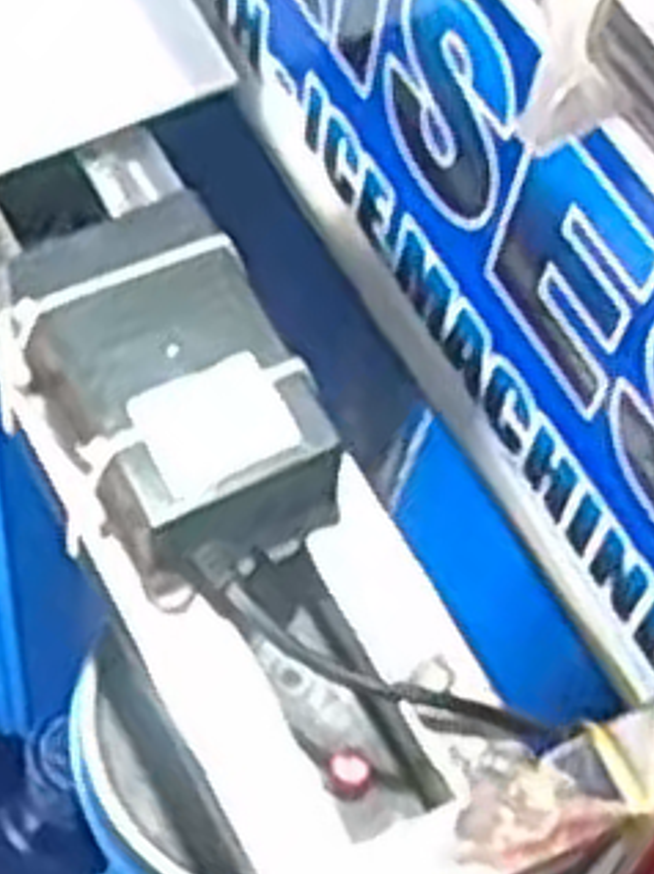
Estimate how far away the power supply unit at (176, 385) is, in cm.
52.4
